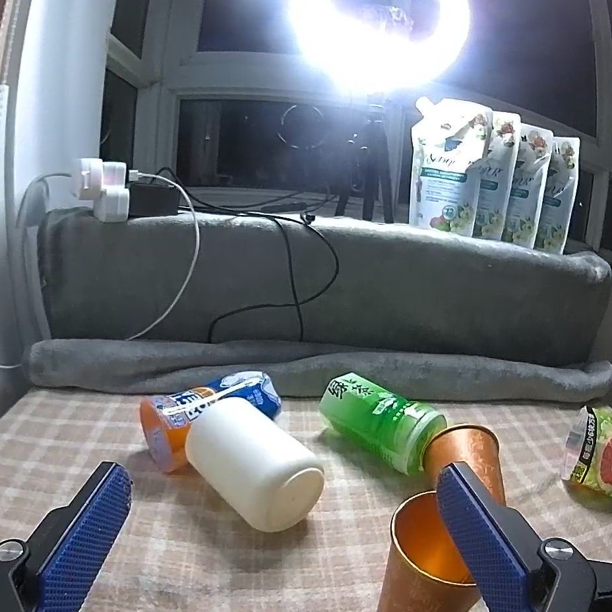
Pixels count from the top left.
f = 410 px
Query: Which would a tape measure from the camera show a bigger reading for, the grey blanket roll at <95, 365> or the white bottle at <249, 460>?
Result: the grey blanket roll
Query: If the image were rotated by 180 degrees, would the white bottle at <249, 460> lie to the left or right of the green bottle at <388, 425>?
Result: right
Query: If you crop this photo from the bottom edge upward, is the white bottle at <249, 460> the last of the two to be cut away, compared with the grey blanket roll at <95, 365>?
Result: no
Query: A person faces the camera. To push the green bottle at <388, 425> toward the grey blanket roll at <95, 365>, which way should they slide it, their right or left?
Result: right
Query: A robot must reject the incorrect claim about distance to the camera. Which does it reject: the white bottle at <249, 460> is nearer or the grey blanket roll at <95, 365> is nearer?
Result: the grey blanket roll is nearer
Query: Suppose the arm on whichever side of the frame is closer handles the grey blanket roll at <95, 365>. Is that the right-side arm?
Result: no
